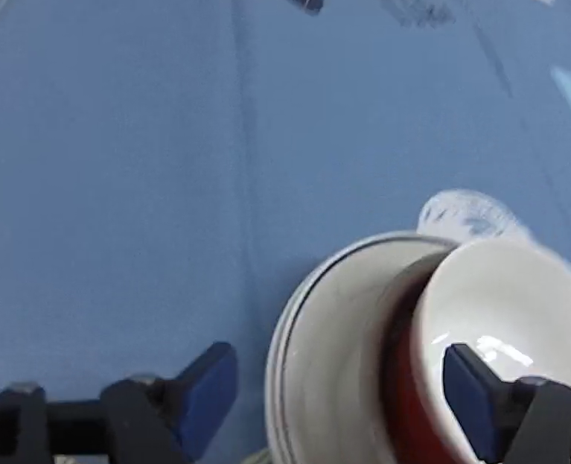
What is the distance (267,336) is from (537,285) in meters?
0.13

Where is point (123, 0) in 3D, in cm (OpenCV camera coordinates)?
(-12.3, -16.7, 37.0)

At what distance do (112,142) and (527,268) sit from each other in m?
0.23

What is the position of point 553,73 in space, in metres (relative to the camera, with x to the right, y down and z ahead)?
(0.285, -0.172, 0.530)

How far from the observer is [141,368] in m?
0.24

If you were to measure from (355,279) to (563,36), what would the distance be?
21.24 inches

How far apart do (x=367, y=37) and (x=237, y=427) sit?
0.33 metres

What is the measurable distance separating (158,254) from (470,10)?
44.8 centimetres

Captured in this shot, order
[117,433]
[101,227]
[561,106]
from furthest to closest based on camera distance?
1. [561,106]
2. [101,227]
3. [117,433]

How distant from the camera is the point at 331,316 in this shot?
23.1cm

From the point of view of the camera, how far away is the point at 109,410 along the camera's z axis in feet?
0.30

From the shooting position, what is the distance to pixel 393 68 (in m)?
0.43

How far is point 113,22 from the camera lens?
1.162 ft

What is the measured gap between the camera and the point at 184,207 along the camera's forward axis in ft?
0.96

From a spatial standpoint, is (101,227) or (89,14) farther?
(89,14)

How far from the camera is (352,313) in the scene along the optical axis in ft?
0.77

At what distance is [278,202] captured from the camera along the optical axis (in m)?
0.32

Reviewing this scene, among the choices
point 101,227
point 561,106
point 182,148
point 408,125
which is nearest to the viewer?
point 101,227

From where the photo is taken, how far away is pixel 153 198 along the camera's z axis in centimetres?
29.1

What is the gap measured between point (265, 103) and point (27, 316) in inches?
7.96

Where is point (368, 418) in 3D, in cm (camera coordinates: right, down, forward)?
(2.9, 6.9, 19.6)

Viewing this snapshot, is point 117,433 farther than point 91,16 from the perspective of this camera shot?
No
